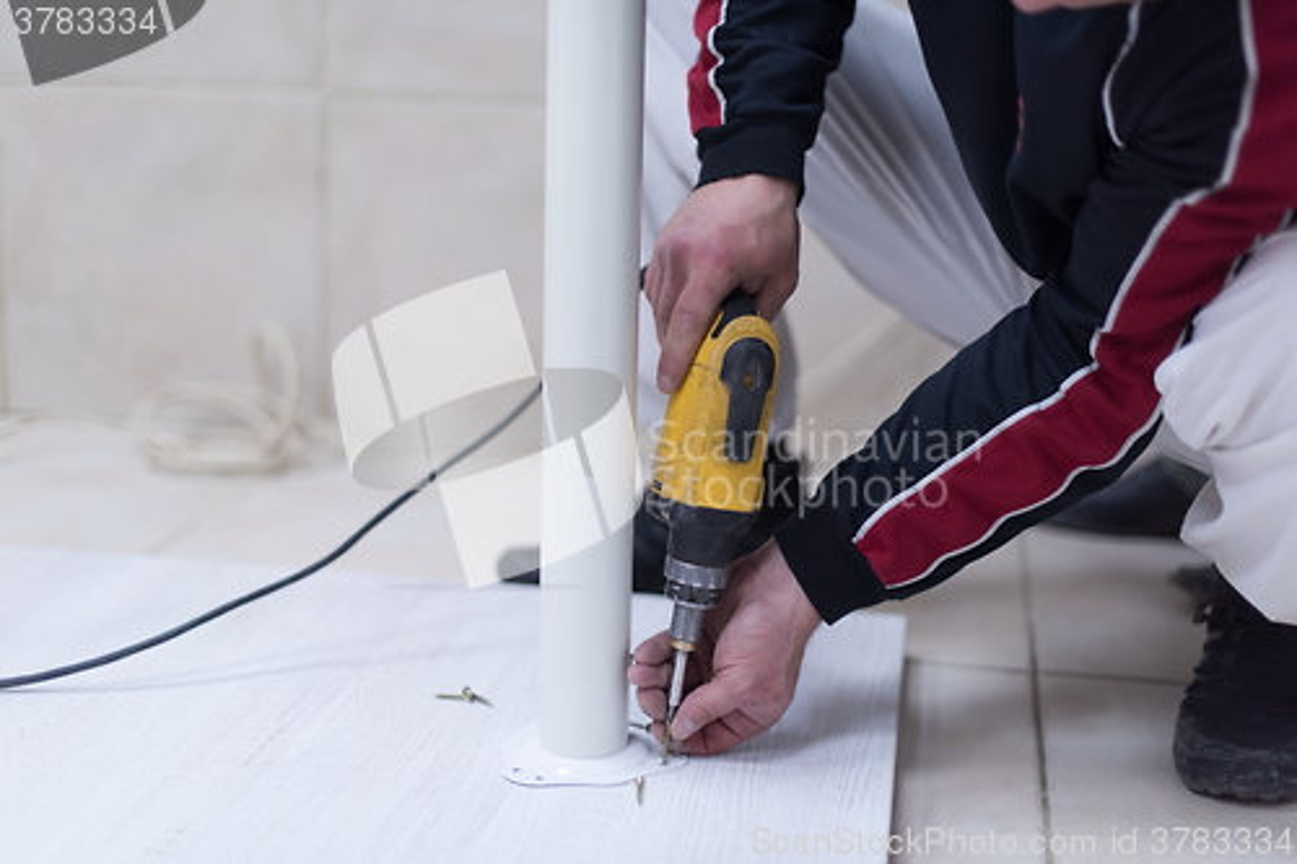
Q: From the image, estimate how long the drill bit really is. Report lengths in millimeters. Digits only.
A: 60
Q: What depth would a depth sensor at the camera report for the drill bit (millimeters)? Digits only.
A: 975
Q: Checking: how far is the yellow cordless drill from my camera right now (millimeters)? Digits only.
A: 932
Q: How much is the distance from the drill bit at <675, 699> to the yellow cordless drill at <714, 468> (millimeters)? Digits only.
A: 127
